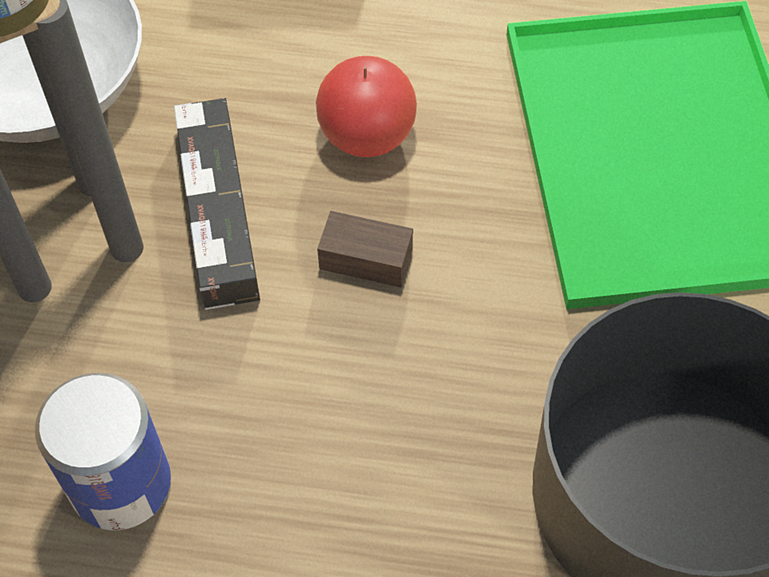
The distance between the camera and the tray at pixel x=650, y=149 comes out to 108.1 cm.
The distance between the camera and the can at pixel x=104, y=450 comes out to 82.9 cm.
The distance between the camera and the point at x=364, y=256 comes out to 99.6 cm.
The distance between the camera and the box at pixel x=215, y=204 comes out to 101.7 cm.
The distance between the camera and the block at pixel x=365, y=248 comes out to 100.0 cm.
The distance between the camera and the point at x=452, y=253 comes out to 103.3 cm.
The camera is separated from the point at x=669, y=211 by 104.9 cm.
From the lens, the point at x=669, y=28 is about 114.9 cm away.
